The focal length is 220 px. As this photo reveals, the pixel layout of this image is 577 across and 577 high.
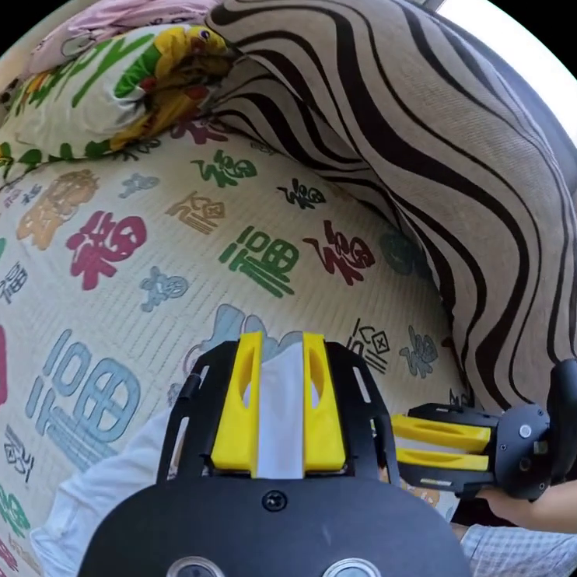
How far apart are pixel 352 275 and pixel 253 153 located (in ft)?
1.118

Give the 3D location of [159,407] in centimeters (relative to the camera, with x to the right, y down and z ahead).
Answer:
(-14.2, 12.4, 18.5)

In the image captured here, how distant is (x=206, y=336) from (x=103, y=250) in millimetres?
207

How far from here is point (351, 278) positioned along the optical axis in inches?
14.08

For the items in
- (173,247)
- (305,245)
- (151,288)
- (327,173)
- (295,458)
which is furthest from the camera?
(327,173)

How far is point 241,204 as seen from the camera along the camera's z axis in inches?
14.07

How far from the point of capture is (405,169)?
211 mm

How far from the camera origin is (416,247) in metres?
0.466

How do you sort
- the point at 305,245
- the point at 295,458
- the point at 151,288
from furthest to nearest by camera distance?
the point at 305,245, the point at 151,288, the point at 295,458

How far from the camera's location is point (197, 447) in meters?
0.053

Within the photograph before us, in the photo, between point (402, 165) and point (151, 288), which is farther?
point (151, 288)

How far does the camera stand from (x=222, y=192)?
0.359 meters

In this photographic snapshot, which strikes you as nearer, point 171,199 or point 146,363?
point 146,363

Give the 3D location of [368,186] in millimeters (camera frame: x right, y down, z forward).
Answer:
(166, -218, 421)

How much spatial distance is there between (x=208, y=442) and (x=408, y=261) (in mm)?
493

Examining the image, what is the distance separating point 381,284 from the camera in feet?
1.238

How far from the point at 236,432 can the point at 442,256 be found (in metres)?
0.294

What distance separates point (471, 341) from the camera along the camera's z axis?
25.7 cm

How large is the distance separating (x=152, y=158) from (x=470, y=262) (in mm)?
557

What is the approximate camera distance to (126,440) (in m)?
0.155

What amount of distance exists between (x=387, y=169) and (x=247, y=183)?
0.251 m

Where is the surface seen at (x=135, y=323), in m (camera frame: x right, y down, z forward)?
(-0.182, 0.035, 0.219)
